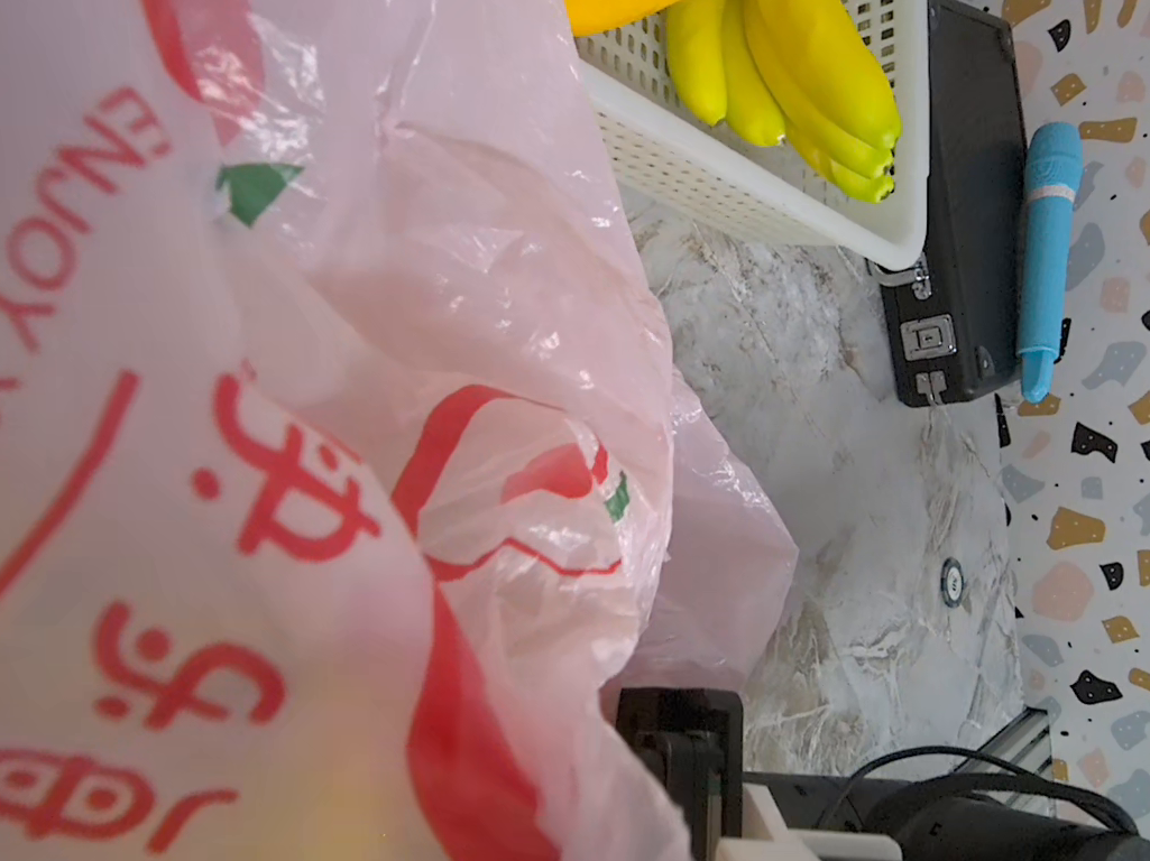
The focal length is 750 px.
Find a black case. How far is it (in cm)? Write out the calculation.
Position in the image: (951, 307)
Endpoints: (947, 403), (963, 3)
Size in pixels = √((963 − 947)² + (403 − 3)²) = 400 px
Actual size ≈ 30.6 cm
Distance = focal length × actual size ÷ size in pixels = 750 × 30.6 ÷ 400 = 57.4 cm
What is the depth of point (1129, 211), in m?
0.715
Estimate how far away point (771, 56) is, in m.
0.403
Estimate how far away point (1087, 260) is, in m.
0.743
